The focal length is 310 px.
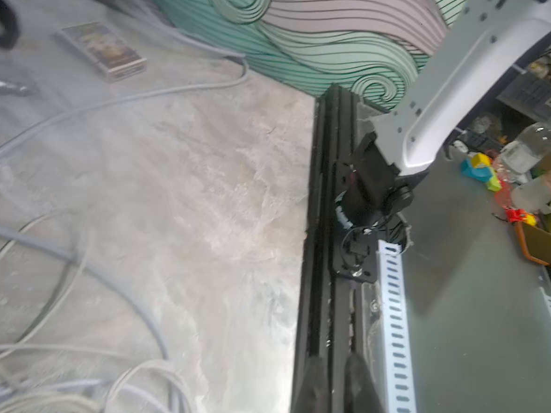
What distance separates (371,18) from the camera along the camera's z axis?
1.782 ft

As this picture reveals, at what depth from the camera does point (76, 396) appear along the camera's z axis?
296mm

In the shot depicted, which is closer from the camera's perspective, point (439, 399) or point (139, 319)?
point (139, 319)

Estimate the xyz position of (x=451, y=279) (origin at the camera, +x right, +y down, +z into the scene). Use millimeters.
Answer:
(281, 110, 464)

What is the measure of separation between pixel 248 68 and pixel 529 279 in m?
0.64

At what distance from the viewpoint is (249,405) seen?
0.32m

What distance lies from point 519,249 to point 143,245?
656 millimetres

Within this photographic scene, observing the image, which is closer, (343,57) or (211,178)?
(211,178)

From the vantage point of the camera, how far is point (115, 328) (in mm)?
326

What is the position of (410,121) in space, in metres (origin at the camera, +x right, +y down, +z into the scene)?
(0.138, -0.082, 0.299)

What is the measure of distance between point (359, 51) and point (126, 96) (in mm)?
412

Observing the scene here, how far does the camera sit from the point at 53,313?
12.63 inches

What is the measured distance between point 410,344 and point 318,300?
13.3 cm

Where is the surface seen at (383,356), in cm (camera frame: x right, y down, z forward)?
(13.2, 16.9, 37.1)

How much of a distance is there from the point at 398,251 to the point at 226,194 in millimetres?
262

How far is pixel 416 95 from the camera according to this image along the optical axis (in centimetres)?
28.8

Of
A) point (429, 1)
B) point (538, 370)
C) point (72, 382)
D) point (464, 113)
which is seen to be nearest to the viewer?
point (464, 113)

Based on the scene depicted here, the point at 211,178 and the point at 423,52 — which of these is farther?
the point at 423,52

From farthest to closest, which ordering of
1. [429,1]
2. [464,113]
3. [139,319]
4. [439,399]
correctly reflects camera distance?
[429,1] > [439,399] > [139,319] > [464,113]

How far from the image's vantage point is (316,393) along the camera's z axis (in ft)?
0.26

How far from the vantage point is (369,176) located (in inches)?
14.62

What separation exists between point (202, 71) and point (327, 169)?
255mm

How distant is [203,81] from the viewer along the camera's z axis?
0.53 m
